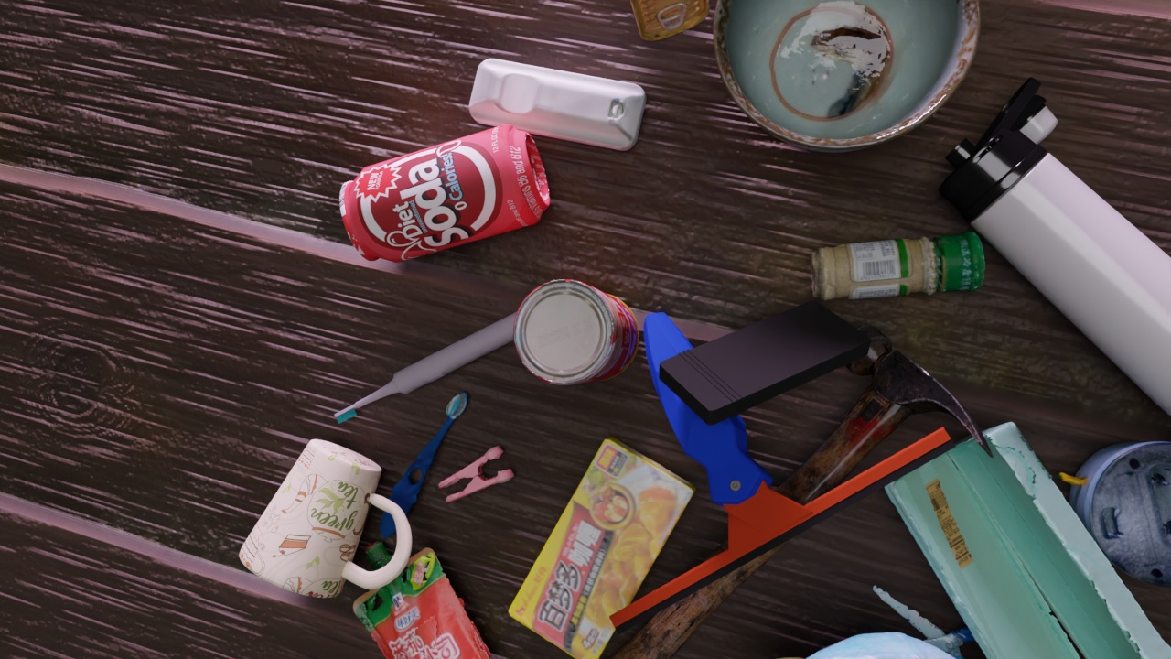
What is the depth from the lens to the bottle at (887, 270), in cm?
57.8
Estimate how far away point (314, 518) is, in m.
0.591
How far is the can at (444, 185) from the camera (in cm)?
62.3
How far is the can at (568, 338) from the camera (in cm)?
57.6
